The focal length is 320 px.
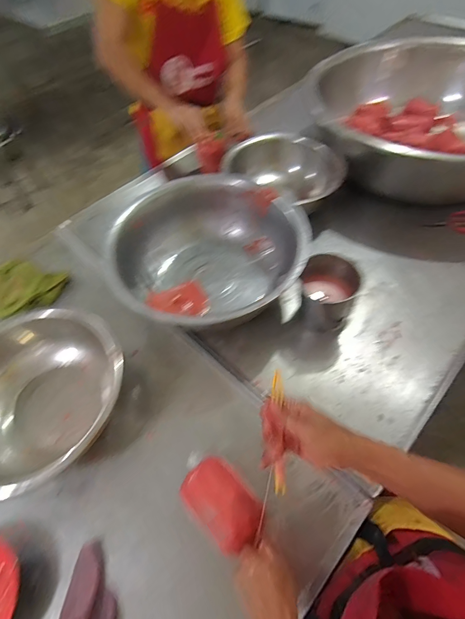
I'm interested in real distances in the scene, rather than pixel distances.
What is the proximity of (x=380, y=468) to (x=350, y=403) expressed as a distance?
10.11 inches

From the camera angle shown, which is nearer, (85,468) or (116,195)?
(85,468)

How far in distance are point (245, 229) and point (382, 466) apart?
0.632m

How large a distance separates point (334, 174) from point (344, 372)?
60.0 cm

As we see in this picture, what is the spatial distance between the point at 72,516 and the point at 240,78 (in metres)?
1.281

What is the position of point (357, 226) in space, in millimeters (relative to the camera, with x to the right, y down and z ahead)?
(454, -301, 1161)

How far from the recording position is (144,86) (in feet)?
3.263

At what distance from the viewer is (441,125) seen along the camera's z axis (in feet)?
3.806

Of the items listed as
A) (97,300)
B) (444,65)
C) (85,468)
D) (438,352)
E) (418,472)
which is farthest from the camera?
(444,65)

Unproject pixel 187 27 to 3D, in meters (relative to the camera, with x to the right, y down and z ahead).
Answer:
(-0.138, -0.855, 0.969)

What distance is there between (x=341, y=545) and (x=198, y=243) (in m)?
0.717

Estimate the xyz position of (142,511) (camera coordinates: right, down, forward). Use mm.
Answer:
(-165, 372, 587)

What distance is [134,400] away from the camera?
715 mm

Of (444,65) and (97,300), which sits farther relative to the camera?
(444,65)

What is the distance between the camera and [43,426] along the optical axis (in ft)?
2.167

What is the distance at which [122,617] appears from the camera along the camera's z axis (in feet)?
1.645

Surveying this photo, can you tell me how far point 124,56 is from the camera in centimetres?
95.0

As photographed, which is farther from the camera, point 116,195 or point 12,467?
point 116,195

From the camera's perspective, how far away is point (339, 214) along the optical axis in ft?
3.819

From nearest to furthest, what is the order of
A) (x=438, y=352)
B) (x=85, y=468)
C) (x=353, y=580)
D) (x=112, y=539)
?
(x=353, y=580) < (x=112, y=539) < (x=85, y=468) < (x=438, y=352)

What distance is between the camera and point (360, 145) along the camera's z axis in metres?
0.828

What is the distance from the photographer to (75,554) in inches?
21.83

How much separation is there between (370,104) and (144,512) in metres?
1.326
